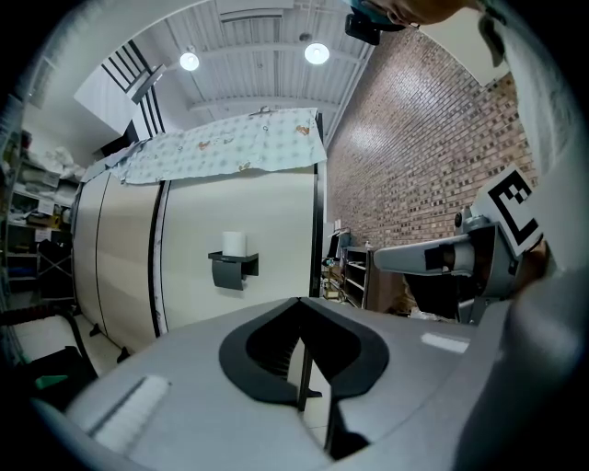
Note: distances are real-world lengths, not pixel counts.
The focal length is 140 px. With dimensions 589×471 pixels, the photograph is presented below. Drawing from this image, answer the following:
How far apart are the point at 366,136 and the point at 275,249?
346.3 cm

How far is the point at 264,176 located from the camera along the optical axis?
593mm

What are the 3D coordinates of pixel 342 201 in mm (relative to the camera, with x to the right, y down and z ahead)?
(1391, -907, 3898)

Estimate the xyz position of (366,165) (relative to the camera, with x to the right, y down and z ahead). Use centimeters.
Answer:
(156.5, -148.7, 267.7)

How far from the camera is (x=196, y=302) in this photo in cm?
58.0

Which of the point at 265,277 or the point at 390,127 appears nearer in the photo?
the point at 265,277

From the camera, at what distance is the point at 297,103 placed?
11.551 ft

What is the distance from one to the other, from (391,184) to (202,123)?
608.3 cm

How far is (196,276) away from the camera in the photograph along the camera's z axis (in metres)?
0.589

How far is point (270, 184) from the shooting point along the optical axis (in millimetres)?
587

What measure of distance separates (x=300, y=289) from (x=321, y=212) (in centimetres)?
32.5

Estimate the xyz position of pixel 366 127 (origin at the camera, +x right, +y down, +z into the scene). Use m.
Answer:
(1.630, -2.413, 2.517)

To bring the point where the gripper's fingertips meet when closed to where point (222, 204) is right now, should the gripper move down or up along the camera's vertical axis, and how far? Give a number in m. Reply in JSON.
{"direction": "up", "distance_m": 0.186}

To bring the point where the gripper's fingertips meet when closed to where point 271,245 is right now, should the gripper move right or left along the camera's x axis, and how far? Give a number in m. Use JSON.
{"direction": "left", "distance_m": 0.103}

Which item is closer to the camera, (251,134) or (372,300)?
(251,134)

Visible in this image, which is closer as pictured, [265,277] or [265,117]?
[265,277]

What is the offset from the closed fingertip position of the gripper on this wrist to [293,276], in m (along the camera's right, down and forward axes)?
(-0.017, 0.122, 0.432)

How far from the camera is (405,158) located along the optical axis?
1.610 metres

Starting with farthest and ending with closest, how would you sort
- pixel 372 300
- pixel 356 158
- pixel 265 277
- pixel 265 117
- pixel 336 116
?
1. pixel 336 116
2. pixel 356 158
3. pixel 372 300
4. pixel 265 117
5. pixel 265 277

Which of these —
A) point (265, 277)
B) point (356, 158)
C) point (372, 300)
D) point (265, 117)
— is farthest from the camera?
point (356, 158)

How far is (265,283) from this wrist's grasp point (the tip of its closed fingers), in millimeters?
486

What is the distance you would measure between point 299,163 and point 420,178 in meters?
1.887

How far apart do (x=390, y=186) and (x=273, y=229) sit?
233.8cm

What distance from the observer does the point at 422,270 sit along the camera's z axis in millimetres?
92

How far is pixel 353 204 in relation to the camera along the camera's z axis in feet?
10.766

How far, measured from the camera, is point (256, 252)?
56.5cm

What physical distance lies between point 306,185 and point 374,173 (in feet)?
8.573
